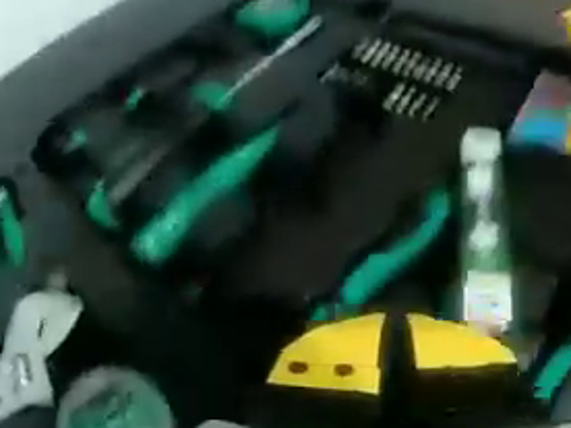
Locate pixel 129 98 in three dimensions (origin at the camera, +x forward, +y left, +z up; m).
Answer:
(0.291, 0.114, 0.074)

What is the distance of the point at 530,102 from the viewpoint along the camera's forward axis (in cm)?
22.2

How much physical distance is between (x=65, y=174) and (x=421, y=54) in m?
0.24

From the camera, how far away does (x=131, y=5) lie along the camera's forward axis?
1.513 ft

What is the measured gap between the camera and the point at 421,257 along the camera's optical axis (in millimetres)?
175

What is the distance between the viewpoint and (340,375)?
0.09 metres

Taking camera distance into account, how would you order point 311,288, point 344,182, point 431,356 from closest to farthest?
point 431,356
point 311,288
point 344,182

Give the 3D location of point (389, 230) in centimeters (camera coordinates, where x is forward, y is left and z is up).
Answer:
(18.6, -4.4, -0.7)

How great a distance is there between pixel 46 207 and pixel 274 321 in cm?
15.0

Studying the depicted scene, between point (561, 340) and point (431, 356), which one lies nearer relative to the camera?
point (431, 356)

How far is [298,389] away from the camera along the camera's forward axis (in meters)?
0.08

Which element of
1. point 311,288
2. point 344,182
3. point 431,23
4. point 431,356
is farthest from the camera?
point 431,23

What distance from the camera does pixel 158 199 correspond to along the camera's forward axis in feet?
0.73

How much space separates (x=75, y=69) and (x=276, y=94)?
23.0cm

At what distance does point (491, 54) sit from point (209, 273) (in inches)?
8.92

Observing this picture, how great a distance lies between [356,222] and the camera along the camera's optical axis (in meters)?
0.19

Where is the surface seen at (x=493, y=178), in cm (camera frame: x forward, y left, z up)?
(19.3, -9.9, 1.5)

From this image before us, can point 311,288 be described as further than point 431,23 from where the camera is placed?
No

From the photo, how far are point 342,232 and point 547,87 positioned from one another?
0.16 meters

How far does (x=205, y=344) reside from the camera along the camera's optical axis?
166 millimetres

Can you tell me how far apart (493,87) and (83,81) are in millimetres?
325

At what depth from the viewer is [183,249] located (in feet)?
0.65
